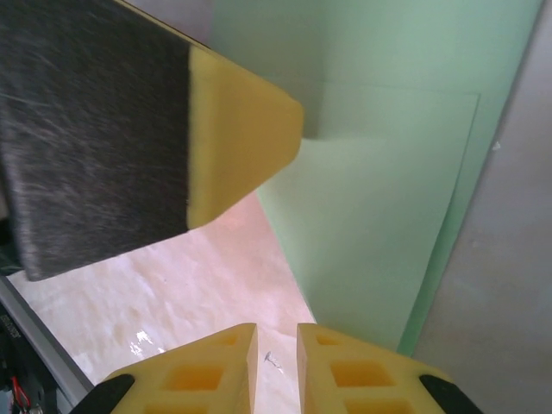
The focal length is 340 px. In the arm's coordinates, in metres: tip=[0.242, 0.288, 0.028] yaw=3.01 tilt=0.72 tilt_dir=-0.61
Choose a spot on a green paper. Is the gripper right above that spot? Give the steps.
Green paper: at (392, 77)
Spot straight below the gripper: (314, 314)
Gap right in the picture: about 0.022 m
Gap up in the picture: about 0.069 m
Picture right, in the arm's axes = (cos(yaw), sin(yaw)) = (cos(3.01), sin(3.01)) = (-0.991, 0.131)
Picture up, in the arm's axes = (-sin(yaw), cos(yaw)) = (-0.131, -0.991)
Move = gap right * picture right + gap up * picture up = 0.022 * (-0.991, 0.131) + 0.069 * (-0.131, -0.991) = (-0.031, -0.065) m
Target = tip + move = (0.242, 0.288) + (-0.031, -0.065) = (0.211, 0.223) m
Distance to move = sqrt((-0.031)^2 + (-0.065)^2) = 0.072 m
Lined up (within 0.02 m)? 0.072 >= 0.02, so no
